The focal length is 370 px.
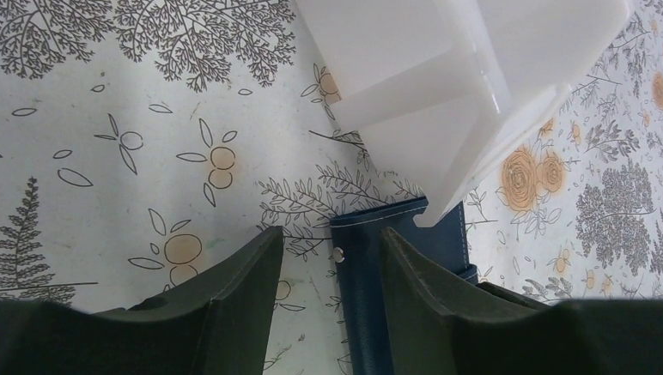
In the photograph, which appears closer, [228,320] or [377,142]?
[228,320]

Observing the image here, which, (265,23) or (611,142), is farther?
(611,142)

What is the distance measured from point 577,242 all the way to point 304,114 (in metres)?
0.245

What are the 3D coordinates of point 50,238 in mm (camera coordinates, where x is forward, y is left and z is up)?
(114, 87, -16)

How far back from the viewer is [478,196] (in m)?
0.221

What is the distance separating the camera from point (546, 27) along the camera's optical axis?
18.5cm

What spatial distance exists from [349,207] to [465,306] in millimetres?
102

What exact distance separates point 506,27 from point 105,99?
7.79 inches

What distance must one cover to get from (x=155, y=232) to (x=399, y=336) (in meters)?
0.089

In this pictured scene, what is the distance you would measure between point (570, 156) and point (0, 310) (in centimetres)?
33.0

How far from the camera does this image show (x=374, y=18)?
0.132 metres

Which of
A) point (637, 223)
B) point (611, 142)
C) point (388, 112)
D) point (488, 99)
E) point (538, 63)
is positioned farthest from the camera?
point (637, 223)

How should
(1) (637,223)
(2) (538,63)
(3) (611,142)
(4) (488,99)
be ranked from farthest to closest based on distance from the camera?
(1) (637,223), (3) (611,142), (2) (538,63), (4) (488,99)

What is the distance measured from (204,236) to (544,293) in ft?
0.767

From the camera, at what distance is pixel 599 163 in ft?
1.001

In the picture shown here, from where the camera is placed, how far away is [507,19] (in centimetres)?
20.0

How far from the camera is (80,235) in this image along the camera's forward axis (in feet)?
0.386

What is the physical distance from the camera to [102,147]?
0.122m

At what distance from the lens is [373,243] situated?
0.510 feet

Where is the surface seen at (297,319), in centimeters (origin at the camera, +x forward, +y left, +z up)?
(15.5, 1.4, -5.6)

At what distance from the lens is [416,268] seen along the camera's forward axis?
100 mm

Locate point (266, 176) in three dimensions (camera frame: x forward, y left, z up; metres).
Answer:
(0.151, 0.026, 0.004)

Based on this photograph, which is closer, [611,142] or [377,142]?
[377,142]
